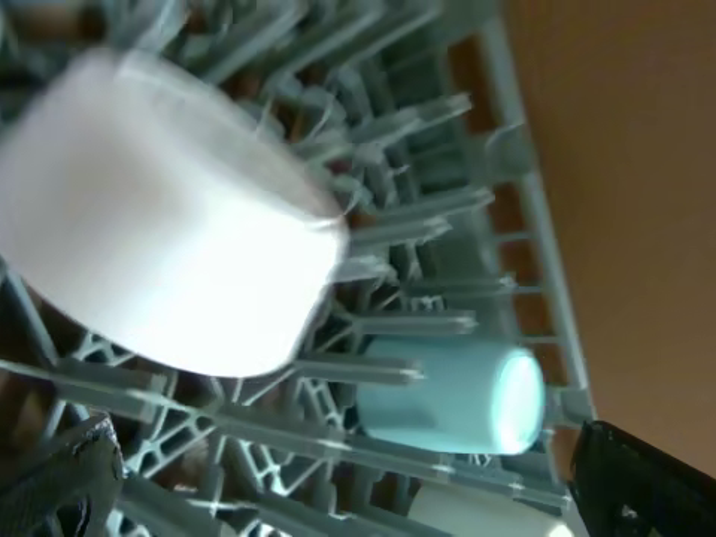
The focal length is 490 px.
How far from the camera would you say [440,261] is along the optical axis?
0.37 m

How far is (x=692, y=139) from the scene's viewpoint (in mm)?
410

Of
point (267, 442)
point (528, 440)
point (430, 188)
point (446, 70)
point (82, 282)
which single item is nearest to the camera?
point (82, 282)

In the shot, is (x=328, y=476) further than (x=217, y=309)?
Yes

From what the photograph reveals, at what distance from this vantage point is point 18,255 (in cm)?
11.6

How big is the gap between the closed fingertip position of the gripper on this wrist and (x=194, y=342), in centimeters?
5.6

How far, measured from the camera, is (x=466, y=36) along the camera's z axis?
314mm

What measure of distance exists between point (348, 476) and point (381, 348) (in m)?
0.08

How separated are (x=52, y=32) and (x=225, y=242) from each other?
0.15m

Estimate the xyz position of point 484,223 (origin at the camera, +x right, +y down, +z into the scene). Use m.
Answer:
(0.089, -0.032, 0.345)

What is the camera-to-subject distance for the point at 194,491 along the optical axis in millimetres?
221

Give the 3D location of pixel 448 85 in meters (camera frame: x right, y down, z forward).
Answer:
(0.061, -0.125, 0.331)

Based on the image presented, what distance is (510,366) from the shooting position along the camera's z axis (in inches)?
9.94

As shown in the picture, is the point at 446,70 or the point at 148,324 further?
the point at 446,70

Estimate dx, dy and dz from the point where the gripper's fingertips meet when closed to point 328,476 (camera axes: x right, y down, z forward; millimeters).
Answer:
(-15, 85, 182)

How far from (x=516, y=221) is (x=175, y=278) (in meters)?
0.26

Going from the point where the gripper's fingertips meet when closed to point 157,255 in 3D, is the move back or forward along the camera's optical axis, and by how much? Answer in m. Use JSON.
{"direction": "forward", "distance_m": 0.025}

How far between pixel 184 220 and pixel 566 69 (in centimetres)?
44.6

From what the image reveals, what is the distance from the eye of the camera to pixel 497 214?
0.34 metres

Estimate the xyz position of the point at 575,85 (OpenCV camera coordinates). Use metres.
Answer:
(0.202, -0.171, 0.453)

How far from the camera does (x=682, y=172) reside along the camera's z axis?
0.42m

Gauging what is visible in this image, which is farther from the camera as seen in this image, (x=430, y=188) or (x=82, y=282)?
(x=430, y=188)

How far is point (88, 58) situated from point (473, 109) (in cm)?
24.7

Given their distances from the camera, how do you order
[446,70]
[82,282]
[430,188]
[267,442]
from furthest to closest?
[430,188] > [446,70] > [267,442] > [82,282]

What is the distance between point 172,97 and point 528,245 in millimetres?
261

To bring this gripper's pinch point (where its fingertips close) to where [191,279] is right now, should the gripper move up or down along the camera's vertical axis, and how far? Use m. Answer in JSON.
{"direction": "up", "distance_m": 0.032}

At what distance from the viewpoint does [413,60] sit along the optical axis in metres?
0.34
